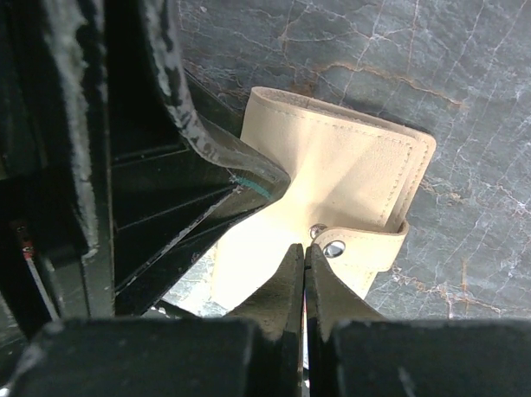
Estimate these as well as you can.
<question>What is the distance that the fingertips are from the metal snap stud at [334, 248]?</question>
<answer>~0.7 inches</answer>
